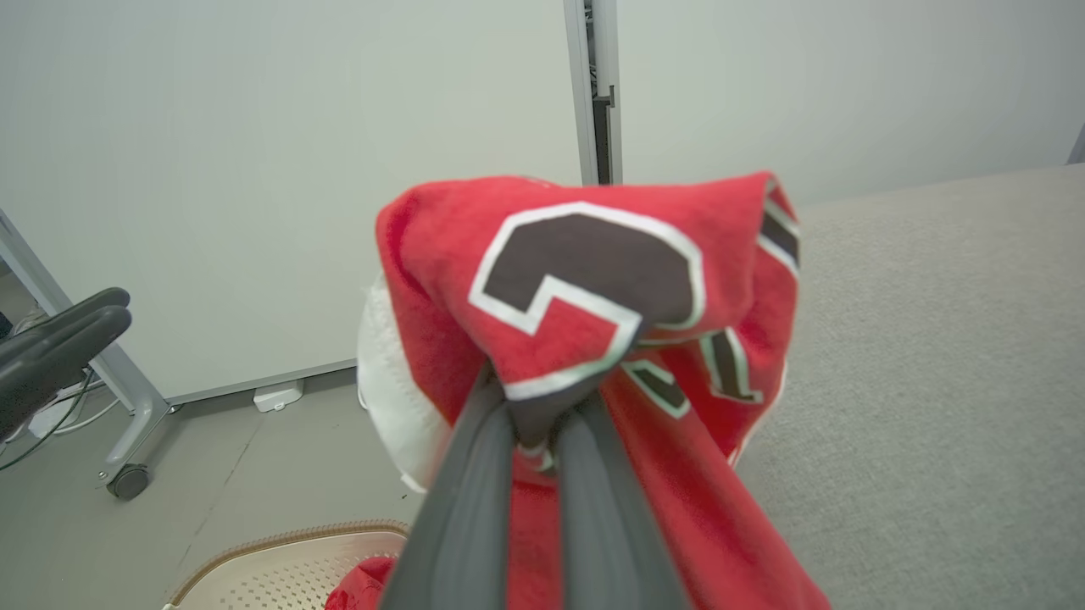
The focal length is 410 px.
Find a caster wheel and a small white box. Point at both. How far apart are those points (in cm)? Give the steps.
Caster wheel: pixel (128, 482), depth: about 71.3 cm
Small white box: pixel (279, 396), depth: about 86.8 cm
Offset across the image: about 23.3 cm
Depth offset = 86.8 - 71.3 = 15.5 cm
Straight-line distance = sqrt(offset across the image^2 + depth offset^2) = sqrt(23.3^2 + 15.5^2) = 28.0 cm
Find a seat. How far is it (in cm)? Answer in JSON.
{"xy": [932, 382], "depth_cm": 24.4}
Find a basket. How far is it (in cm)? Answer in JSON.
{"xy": [288, 568], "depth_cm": 46.8}
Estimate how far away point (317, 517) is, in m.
0.640
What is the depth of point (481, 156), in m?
0.678
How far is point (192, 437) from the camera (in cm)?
83.3
